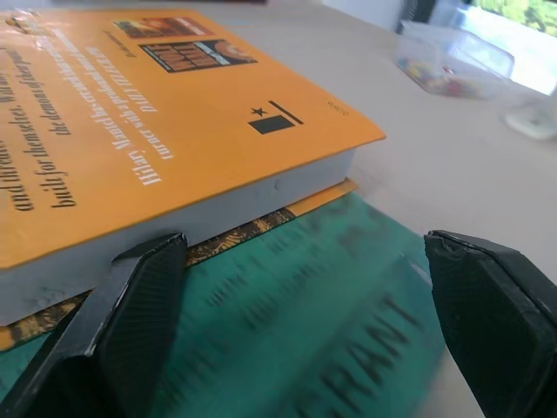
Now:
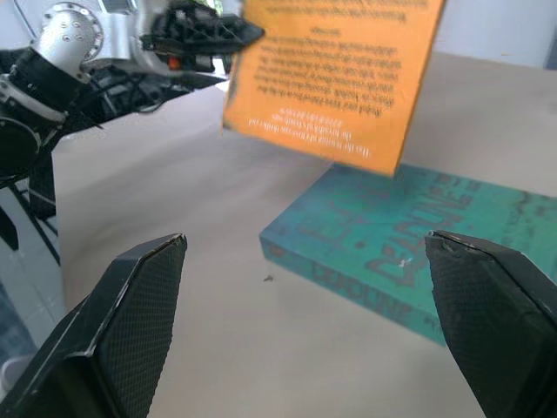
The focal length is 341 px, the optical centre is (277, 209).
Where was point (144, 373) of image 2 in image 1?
on the gripper
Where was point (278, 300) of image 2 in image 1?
out of view
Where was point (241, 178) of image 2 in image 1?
out of view
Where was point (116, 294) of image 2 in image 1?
on the gripper
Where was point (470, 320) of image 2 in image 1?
on the gripper
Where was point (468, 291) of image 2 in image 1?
on the gripper
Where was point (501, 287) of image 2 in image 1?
on the gripper
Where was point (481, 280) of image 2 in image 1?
on the gripper
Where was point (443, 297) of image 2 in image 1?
on the gripper
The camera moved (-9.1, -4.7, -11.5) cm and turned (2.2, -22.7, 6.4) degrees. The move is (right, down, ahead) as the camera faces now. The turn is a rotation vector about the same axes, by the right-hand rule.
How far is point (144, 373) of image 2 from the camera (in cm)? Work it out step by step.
In image 1: it moves with the camera, so can't triangulate
Depth ~ 6.9 cm
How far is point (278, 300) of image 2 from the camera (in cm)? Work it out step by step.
In image 1: out of view, so can't triangulate
Depth ~ 29.1 cm
